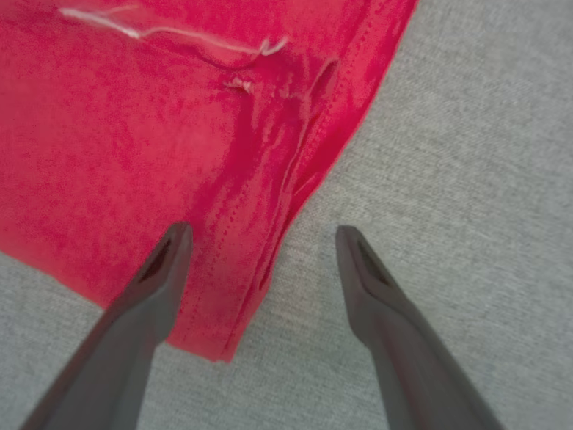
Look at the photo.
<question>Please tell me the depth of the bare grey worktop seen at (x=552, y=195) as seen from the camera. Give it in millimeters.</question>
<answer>128</answer>
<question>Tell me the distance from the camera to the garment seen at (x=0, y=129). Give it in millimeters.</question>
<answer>111</answer>
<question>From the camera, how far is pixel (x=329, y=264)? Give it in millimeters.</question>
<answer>126</answer>
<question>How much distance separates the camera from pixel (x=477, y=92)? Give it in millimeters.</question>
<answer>123</answer>
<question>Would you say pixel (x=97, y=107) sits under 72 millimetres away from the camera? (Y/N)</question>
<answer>N</answer>
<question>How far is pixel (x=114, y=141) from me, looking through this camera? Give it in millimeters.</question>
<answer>114</answer>
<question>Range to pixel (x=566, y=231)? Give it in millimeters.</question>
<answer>130</answer>
